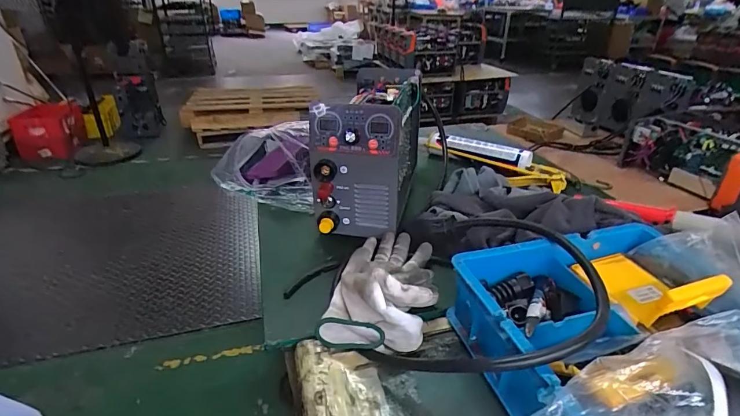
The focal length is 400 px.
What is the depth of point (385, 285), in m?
0.45
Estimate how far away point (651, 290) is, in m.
0.42
